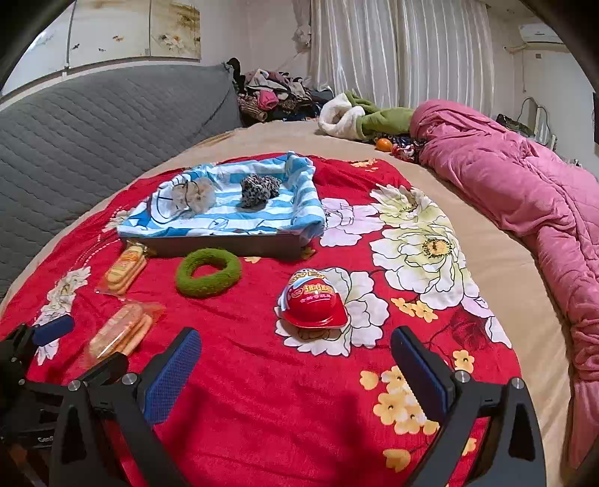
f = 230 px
The vector from the spot at (426, 419) to the red capsule toy @ (313, 305) has a length of 12.8cm.
The depth of the spot at (469, 289) is 19.9cm.
A string stretched from the spot at (270, 84) to the spot at (469, 289) would measure 212.1cm.
The spot at (141, 230) lies at a distance from the spot at (143, 92) of about 98.2cm.
Ranking the red capsule toy @ (313, 305) and the spot at (141, 230) by depth, the farther comes out as the spot at (141, 230).
The depth of the spot at (341, 281) is 23.4cm.
Looking at the spot at (380, 129) and the spot at (270, 84), what sits nearer the lens is the spot at (380, 129).
The spot at (341, 281) lies at a distance from the spot at (380, 129) of about 81.2cm.
